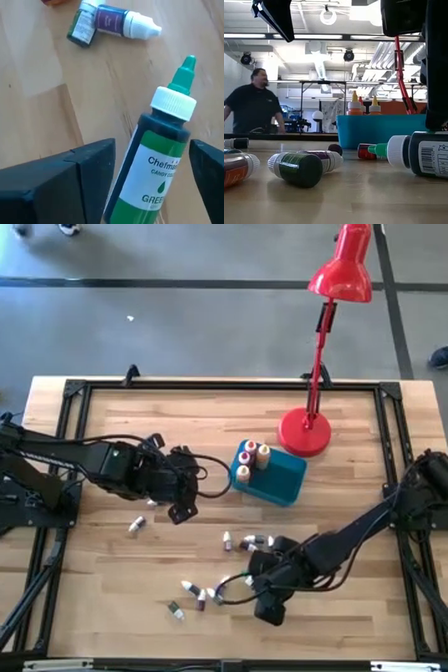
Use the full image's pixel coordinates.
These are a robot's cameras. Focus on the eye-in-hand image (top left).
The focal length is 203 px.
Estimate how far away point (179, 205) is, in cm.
14.9
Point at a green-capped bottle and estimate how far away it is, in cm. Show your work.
Location: (160, 155)
Endpoints: (134, 133), (183, 152)
Apparent size = sqrt((183 - 134)^2 + (152 - 133)^2) = 53 px
True size ≈ 3.2 cm
Depth = focal length * true size / apparent size = 203 * 3.2 / 53 = 12.3 cm
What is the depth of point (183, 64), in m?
0.130
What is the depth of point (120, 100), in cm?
16.0
